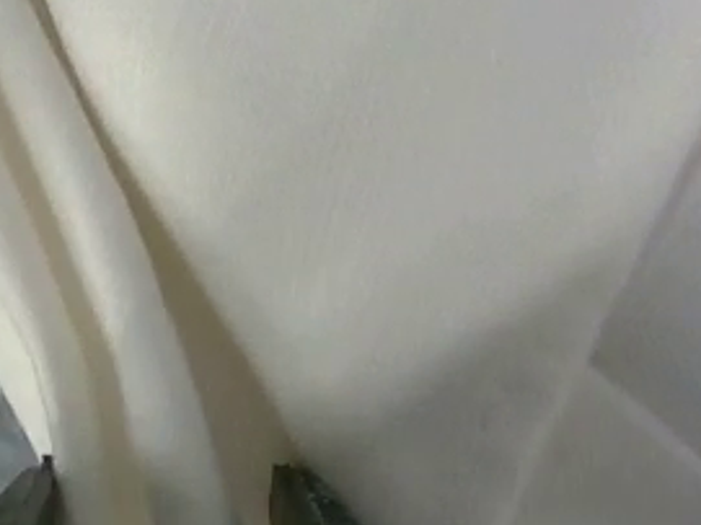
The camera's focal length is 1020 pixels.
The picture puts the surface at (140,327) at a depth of 13.8cm.
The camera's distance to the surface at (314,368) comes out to 13.7cm.
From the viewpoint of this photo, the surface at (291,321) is 13.7cm away.
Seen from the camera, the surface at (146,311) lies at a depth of 13.8cm.
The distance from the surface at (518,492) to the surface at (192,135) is 6.4cm.
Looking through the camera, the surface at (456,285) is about 13.0cm away.
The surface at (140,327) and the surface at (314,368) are 2.5cm apart.
